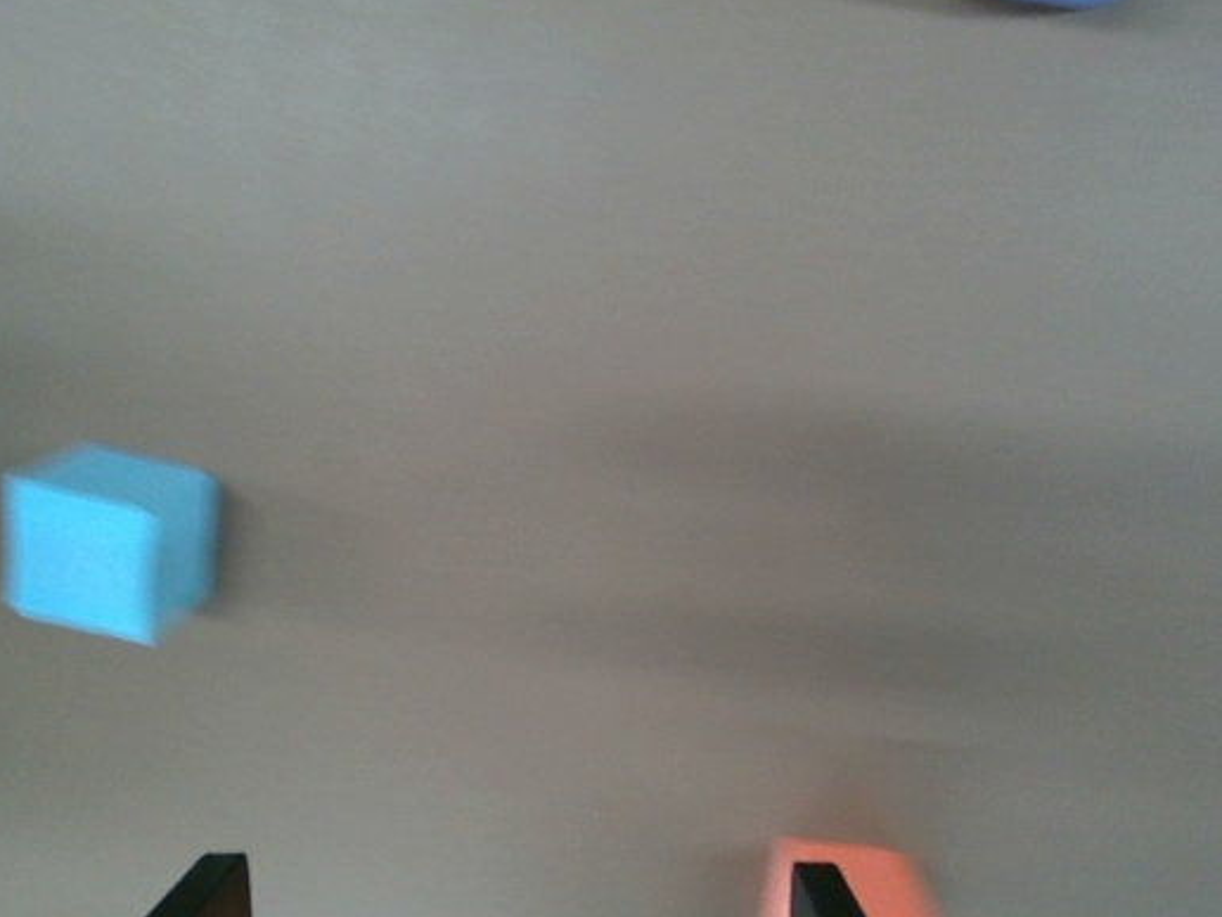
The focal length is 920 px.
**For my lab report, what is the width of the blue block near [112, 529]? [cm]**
8.9 cm

